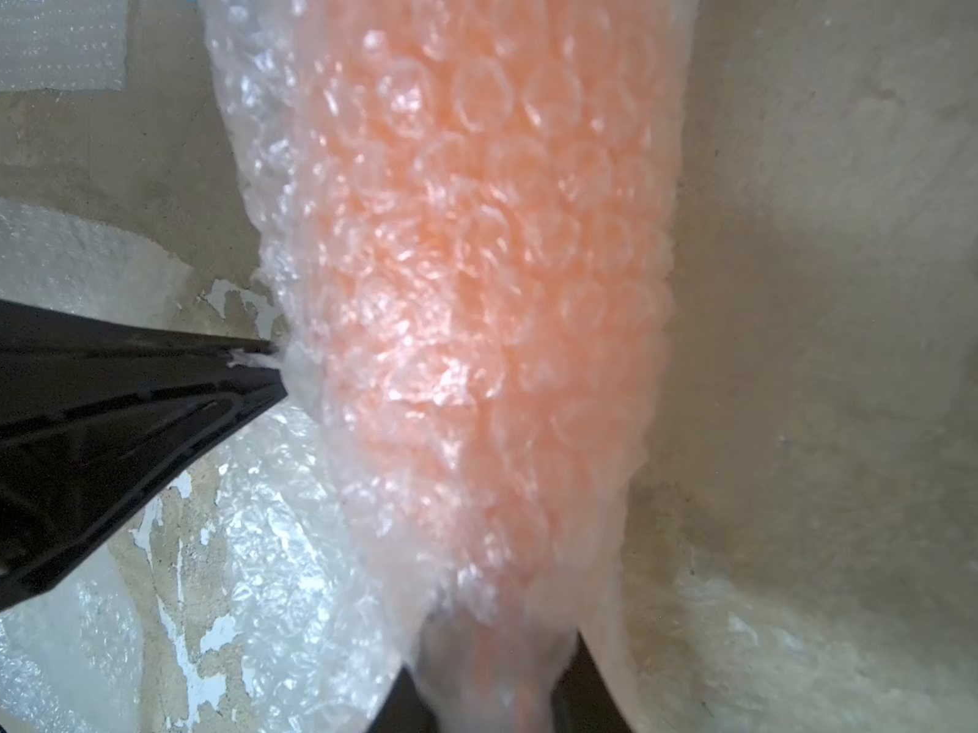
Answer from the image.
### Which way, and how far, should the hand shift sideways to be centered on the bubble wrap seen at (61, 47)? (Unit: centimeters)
left by 26.0 cm

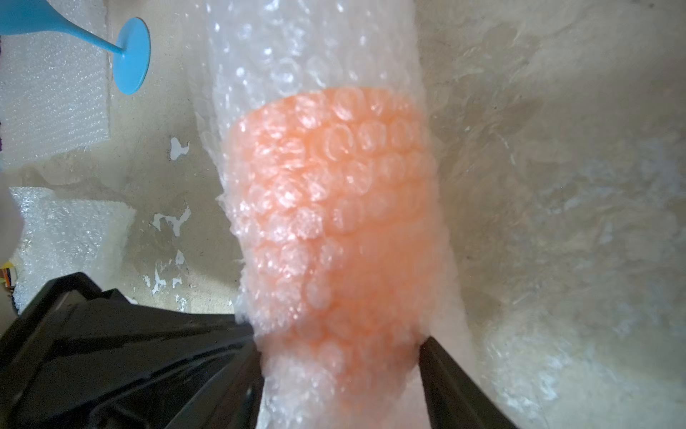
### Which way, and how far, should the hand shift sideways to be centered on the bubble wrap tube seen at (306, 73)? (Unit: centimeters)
left by 1.1 cm

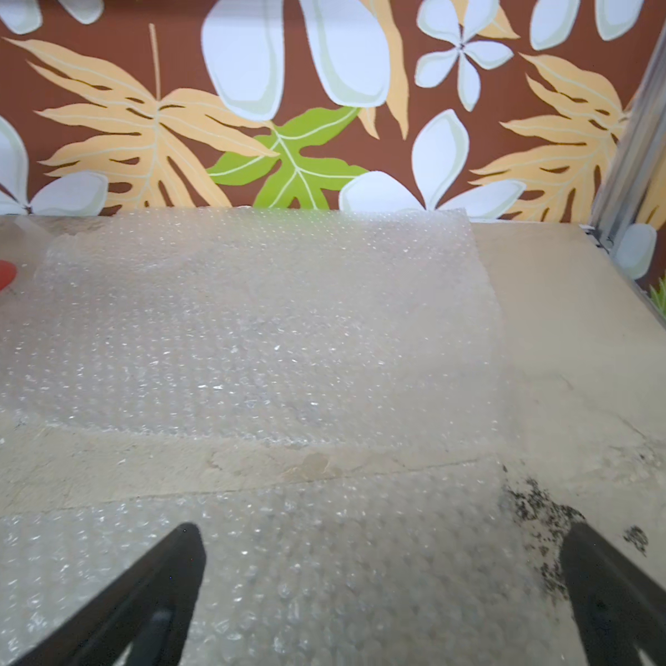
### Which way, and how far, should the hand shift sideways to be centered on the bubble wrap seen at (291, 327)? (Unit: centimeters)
left by 7.4 cm

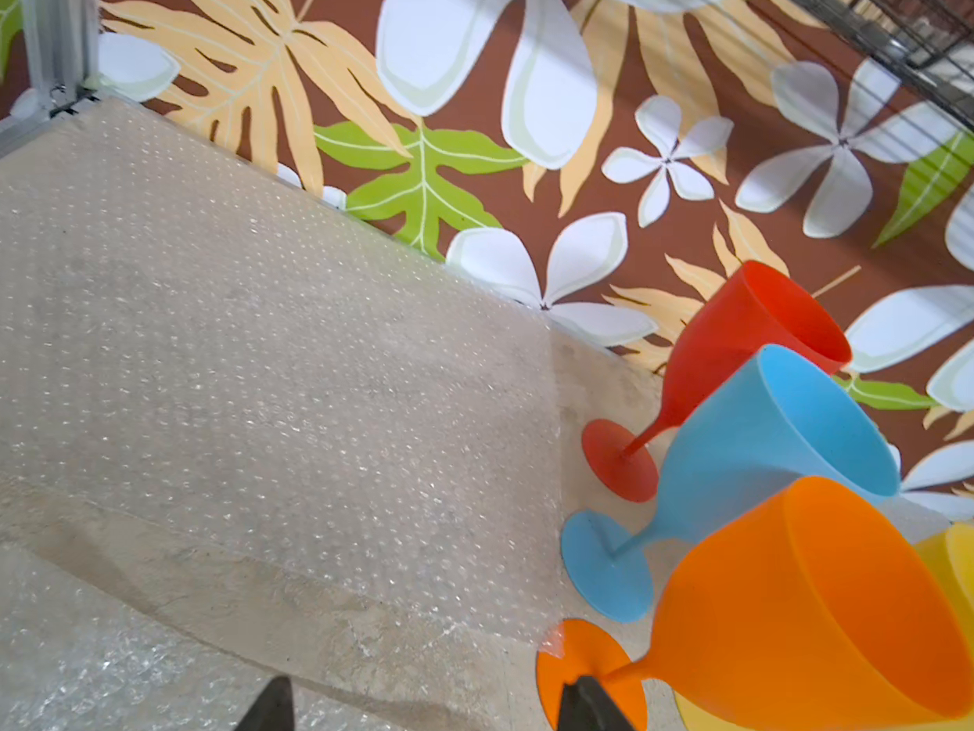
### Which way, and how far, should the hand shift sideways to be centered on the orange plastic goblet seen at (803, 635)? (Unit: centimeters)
right by 12.6 cm

